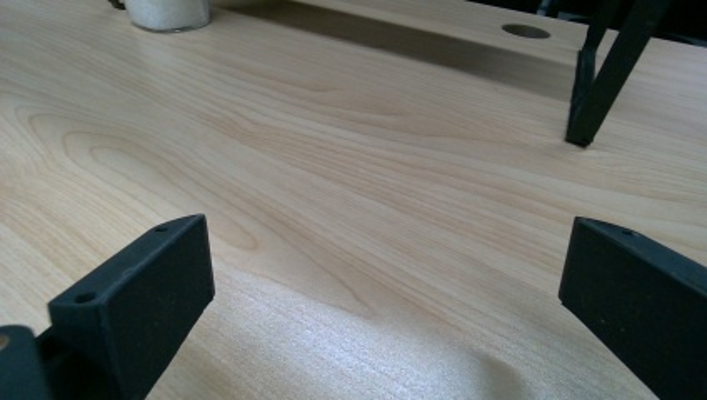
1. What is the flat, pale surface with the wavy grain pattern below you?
A wood-grain tabletop
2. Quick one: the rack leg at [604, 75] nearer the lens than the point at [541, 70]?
Yes
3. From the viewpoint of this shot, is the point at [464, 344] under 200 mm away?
Yes
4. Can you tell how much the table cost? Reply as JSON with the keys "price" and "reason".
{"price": null, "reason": "The photo doesn't show what the table cost, so I can't tell."}
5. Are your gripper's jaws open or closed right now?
Your gripper's jaws are open, with a wide gap between them.
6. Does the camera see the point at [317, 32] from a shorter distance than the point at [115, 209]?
No
